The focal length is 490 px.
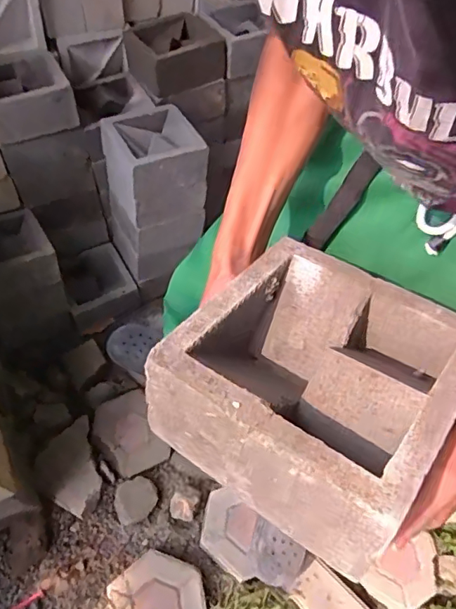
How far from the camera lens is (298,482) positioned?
320 millimetres

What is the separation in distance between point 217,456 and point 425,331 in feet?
0.664

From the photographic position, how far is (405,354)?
17.55 inches

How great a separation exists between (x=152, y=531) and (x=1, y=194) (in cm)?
89.0

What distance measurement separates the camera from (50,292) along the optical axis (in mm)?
1291

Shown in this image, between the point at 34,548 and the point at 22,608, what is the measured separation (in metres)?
0.117

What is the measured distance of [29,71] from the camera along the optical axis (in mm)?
1193

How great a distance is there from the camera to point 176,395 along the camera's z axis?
362 mm

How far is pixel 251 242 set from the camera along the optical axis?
48.3cm

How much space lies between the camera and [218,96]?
135.9cm

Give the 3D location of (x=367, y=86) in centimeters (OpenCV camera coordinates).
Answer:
(7.9, -12.4, 28.6)

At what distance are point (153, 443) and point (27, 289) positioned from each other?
0.504 meters

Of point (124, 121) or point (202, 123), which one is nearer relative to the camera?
point (124, 121)

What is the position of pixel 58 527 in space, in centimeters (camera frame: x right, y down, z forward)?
(-38.9, 51.1, 110.1)

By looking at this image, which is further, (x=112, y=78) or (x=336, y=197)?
(x=112, y=78)

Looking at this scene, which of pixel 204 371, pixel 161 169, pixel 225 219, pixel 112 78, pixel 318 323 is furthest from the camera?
pixel 112 78

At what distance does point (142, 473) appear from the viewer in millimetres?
1169

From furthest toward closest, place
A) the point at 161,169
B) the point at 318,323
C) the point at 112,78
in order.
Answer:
the point at 112,78 > the point at 161,169 > the point at 318,323

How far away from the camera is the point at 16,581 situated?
1.034m

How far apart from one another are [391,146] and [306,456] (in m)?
0.198

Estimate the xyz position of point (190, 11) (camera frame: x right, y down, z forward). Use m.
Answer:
(-0.106, -0.807, 1.371)

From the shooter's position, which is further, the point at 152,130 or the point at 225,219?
the point at 152,130

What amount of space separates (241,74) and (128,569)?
4.091 ft
